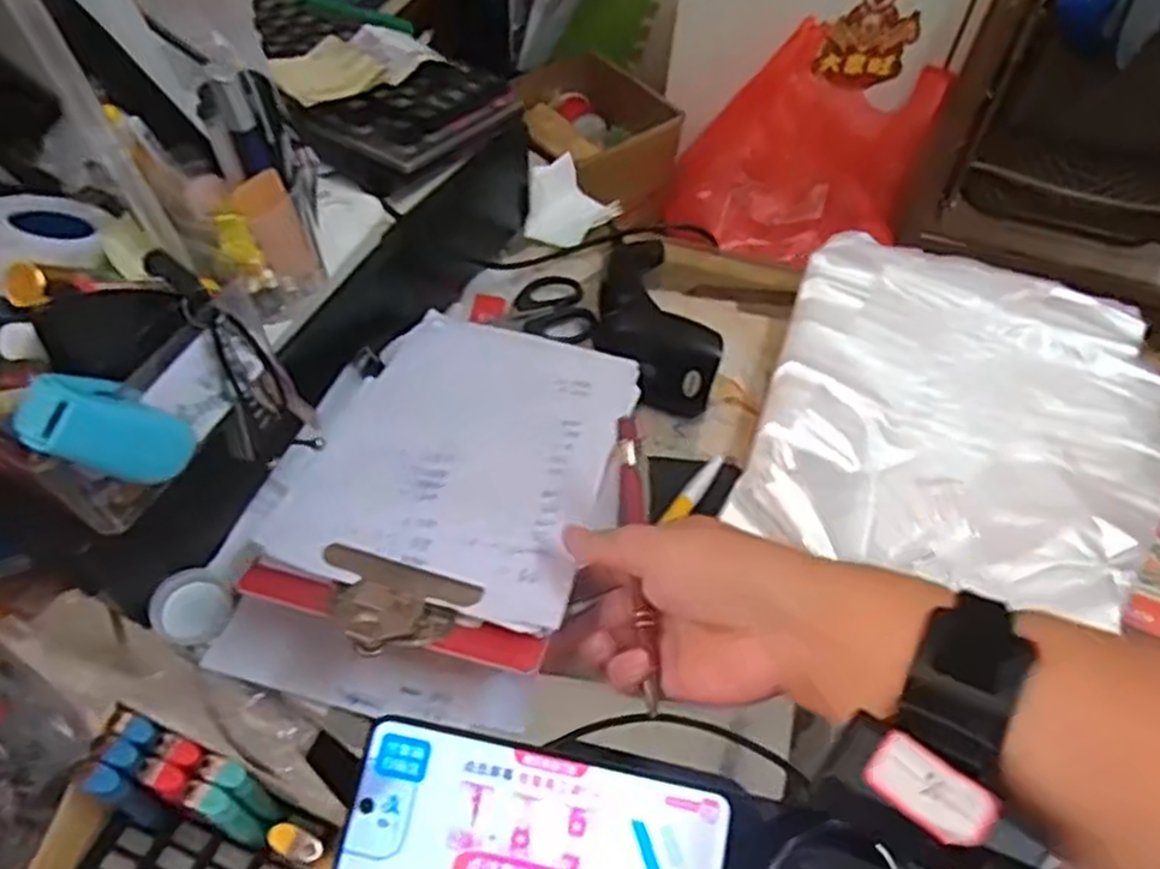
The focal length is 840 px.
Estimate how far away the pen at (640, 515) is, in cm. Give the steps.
Edge pixels: (629, 416), (646, 705)
Real size across the line of sight ≈ 13.9 cm
Size in pixels = sqrt((646 - 629)^2 + (705 - 416)^2) = 289 px
Depth = focal length * real size / size in pixels = 840 * 13.9 / 289 = 40.4 cm
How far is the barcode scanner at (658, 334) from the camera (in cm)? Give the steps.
Edge pixels: (608, 256), (705, 410)
Real size across the line of sight ≈ 13.4 cm
Size in pixels = sqrt((705 - 608)^2 + (410 - 256)^2) = 182 px
Depth = focal length * real size / size in pixels = 840 * 13.4 / 182 = 61.8 cm
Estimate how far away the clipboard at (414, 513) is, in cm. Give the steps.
Edge pixels: (518, 333), (378, 648)
Real size across the line of sight ≈ 19.8 cm
Size in pixels = sqrt((518 - 378)^2 + (648 - 333)^2) = 345 px
Depth = focal length * real size / size in pixels = 840 * 19.8 / 345 = 48.2 cm
